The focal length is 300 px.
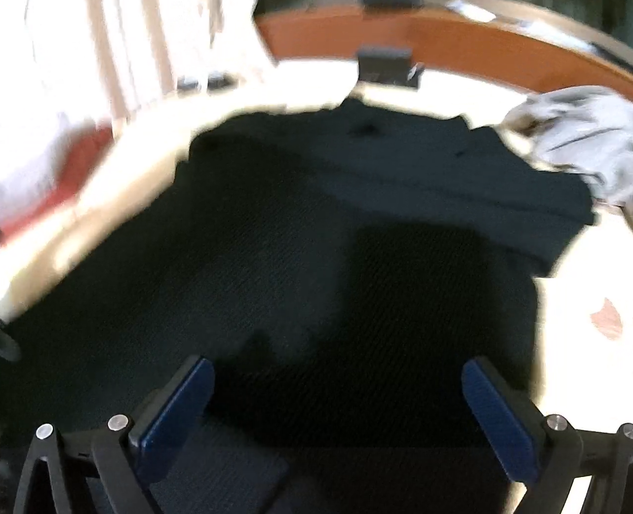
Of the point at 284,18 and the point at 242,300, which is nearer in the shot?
the point at 242,300

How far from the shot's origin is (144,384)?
12.5 centimetres

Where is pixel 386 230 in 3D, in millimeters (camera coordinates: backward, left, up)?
(-185, -44, 17)

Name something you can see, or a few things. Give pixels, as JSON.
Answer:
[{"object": "crumpled grey garment", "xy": [614, 150]}, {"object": "pale curtain", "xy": [160, 21]}, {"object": "blanket", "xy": [629, 317]}]

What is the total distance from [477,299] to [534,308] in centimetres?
3.6

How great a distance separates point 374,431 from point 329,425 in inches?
0.71

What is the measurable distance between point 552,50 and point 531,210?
14.62 inches

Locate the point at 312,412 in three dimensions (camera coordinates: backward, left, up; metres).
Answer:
(-0.112, 0.002, -0.063)

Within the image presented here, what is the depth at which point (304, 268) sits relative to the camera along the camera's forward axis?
169mm

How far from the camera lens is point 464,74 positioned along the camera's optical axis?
40.1 cm

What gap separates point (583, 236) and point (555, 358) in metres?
0.137

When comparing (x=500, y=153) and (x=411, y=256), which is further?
(x=500, y=153)

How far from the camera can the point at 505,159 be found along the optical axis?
233 millimetres

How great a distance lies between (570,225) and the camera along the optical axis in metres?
0.163

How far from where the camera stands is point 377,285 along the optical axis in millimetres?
155

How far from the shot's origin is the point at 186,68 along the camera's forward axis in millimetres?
692

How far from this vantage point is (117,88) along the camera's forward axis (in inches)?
31.21

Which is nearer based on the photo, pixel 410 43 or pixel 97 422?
pixel 97 422
